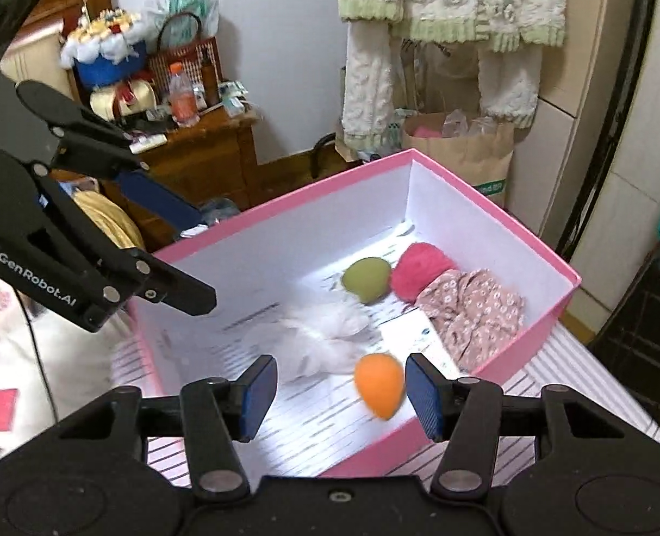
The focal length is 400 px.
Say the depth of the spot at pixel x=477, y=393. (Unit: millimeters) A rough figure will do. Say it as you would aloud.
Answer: Ninety-one millimetres
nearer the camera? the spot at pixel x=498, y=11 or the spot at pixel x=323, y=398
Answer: The spot at pixel x=323, y=398
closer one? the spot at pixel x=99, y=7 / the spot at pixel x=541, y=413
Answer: The spot at pixel x=541, y=413
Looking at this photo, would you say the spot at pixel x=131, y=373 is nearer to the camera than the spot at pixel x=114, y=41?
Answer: Yes
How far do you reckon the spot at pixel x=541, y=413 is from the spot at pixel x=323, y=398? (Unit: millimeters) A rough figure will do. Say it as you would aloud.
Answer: Two hundred fifty-eight millimetres
